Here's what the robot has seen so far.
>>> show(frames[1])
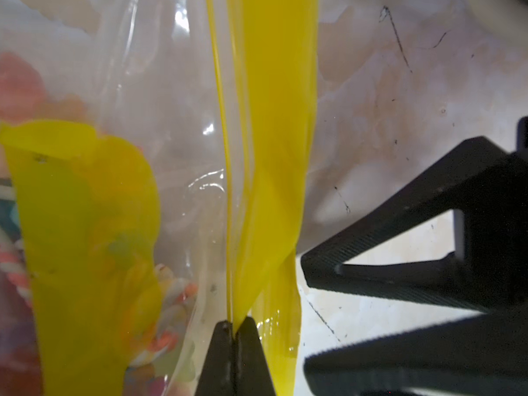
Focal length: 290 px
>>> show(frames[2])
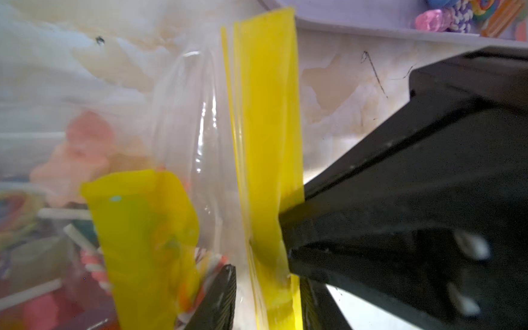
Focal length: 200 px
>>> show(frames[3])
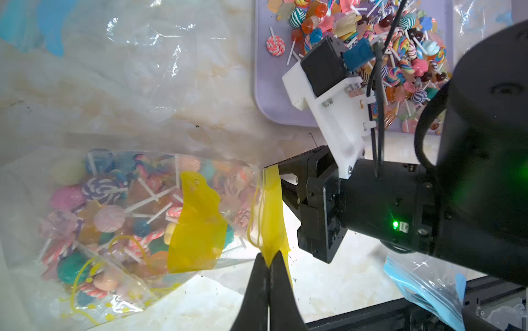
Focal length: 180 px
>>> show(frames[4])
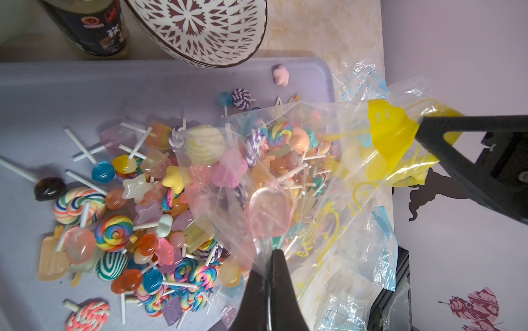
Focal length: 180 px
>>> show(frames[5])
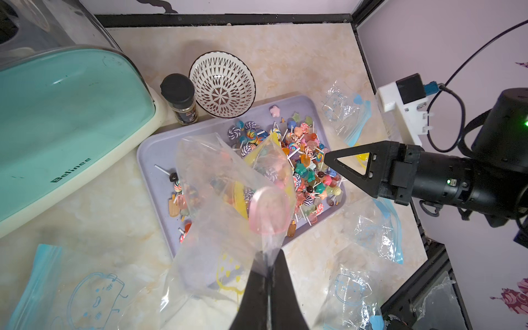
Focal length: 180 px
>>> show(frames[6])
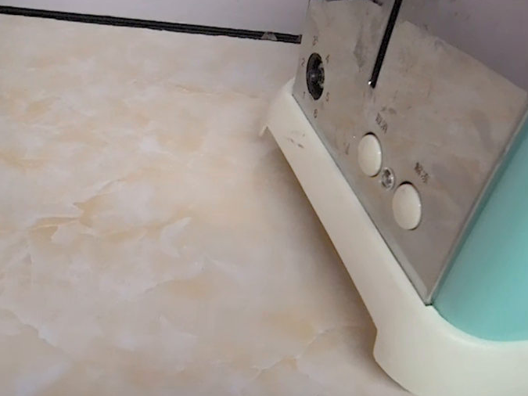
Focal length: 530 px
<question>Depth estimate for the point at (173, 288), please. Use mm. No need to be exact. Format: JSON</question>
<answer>{"answer_mm": 231}</answer>
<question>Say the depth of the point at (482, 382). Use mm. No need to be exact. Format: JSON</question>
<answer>{"answer_mm": 203}</answer>
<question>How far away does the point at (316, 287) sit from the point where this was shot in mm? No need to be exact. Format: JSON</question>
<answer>{"answer_mm": 242}</answer>
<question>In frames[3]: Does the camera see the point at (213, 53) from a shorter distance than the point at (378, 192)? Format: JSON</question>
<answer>{"answer": false}</answer>
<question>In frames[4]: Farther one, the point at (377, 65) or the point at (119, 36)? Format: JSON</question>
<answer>{"answer": "point at (377, 65)"}</answer>
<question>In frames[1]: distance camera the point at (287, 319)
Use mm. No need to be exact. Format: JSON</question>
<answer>{"answer_mm": 145}</answer>
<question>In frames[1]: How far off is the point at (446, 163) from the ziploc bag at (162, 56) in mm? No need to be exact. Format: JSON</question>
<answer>{"answer_mm": 110}</answer>
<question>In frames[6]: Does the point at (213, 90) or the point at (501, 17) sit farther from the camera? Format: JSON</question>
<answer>{"answer": "point at (213, 90)"}</answer>
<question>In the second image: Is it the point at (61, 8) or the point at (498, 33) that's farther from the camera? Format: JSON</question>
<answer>{"answer": "point at (498, 33)"}</answer>
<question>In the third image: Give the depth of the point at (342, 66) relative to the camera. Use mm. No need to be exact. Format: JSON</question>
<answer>{"answer_mm": 125}</answer>
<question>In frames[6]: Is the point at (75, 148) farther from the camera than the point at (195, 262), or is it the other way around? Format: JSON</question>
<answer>{"answer": "point at (75, 148)"}</answer>
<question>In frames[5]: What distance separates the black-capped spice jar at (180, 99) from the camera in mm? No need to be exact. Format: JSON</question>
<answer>{"answer_mm": 245}</answer>
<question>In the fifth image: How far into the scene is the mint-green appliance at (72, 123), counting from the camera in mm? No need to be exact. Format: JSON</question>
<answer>{"answer_mm": 176}</answer>
